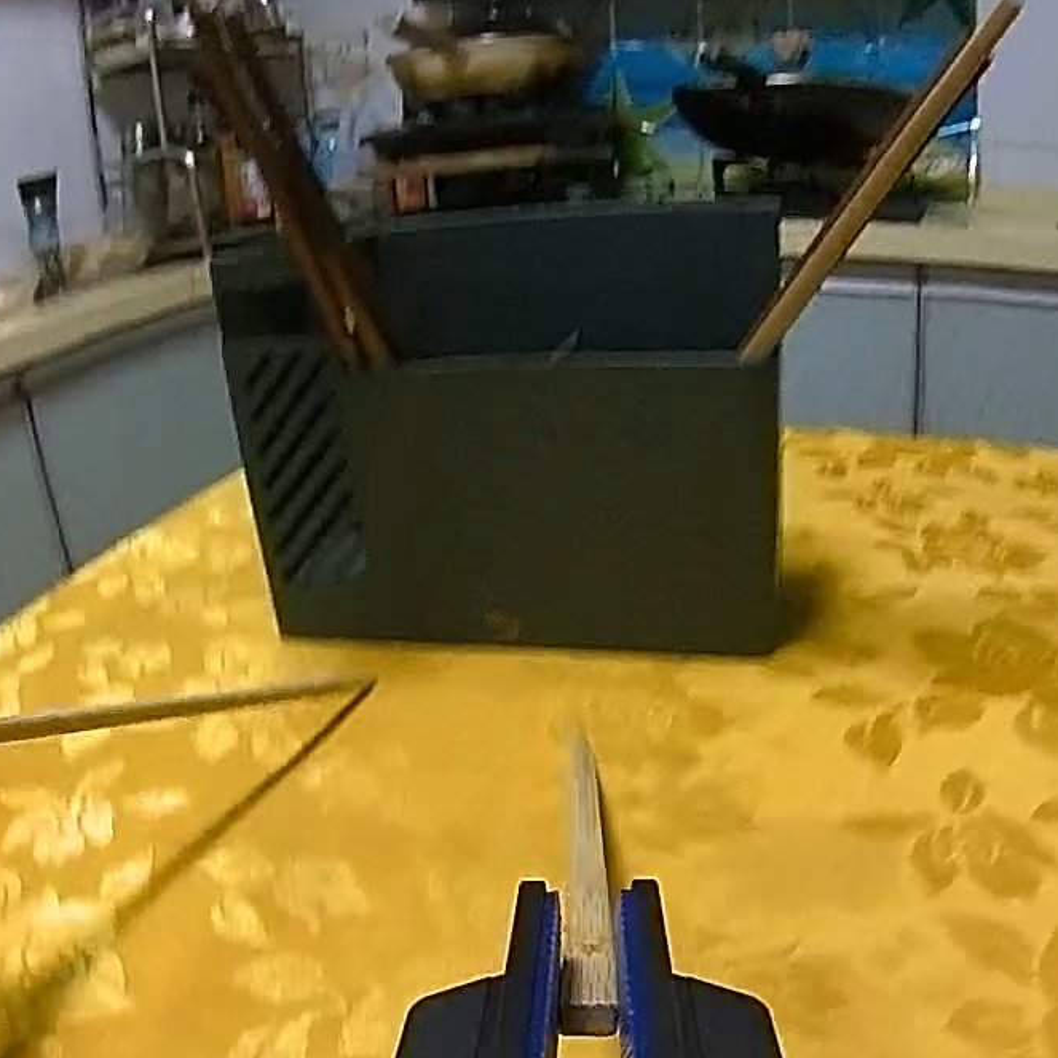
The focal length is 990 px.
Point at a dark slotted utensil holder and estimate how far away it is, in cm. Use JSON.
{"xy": [564, 461], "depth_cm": 34.1}
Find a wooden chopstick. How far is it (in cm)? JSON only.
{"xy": [892, 158], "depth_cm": 26.2}
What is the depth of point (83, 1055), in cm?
21.4
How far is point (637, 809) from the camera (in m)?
0.29
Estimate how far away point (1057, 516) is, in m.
0.48
